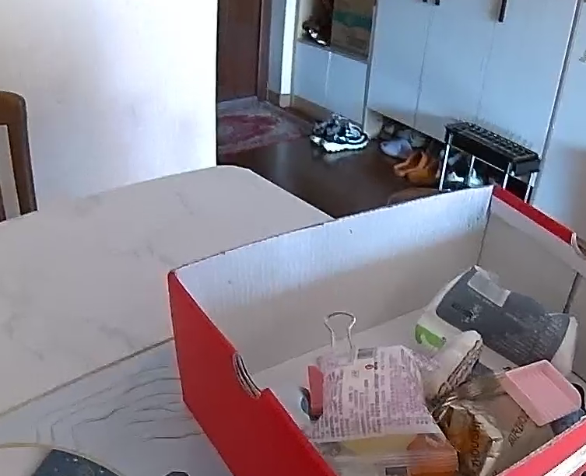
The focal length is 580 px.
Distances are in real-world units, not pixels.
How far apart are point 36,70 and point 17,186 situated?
9.98 inches

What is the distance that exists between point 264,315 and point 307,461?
0.171 metres

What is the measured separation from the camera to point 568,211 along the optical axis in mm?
1963

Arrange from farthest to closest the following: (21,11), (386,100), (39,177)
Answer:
1. (386,100)
2. (39,177)
3. (21,11)

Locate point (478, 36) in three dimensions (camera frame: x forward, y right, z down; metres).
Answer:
(2.119, 0.687, -0.810)

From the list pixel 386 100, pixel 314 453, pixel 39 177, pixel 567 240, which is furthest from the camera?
pixel 386 100

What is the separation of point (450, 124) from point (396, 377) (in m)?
2.065

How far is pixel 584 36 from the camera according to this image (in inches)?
68.44

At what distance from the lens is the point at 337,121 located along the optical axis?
286.7cm

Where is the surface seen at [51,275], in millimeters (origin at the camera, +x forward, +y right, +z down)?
(526, -232, 28)

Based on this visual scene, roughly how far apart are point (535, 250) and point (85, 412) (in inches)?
14.16

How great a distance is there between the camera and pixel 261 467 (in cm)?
28.6

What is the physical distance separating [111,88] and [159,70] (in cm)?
11.9

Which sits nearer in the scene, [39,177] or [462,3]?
[39,177]

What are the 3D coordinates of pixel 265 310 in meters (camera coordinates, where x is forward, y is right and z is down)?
(0.394, -0.019, 0.049)

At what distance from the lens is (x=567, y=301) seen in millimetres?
412

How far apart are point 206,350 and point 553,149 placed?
1.960 m

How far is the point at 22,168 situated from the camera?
1.086 meters

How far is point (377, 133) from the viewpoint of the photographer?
110.87 inches

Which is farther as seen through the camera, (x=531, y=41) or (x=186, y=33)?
(x=531, y=41)

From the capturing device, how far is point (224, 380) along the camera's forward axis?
11.77 inches

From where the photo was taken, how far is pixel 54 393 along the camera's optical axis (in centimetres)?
39.7

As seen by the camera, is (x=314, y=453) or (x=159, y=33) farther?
(x=159, y=33)
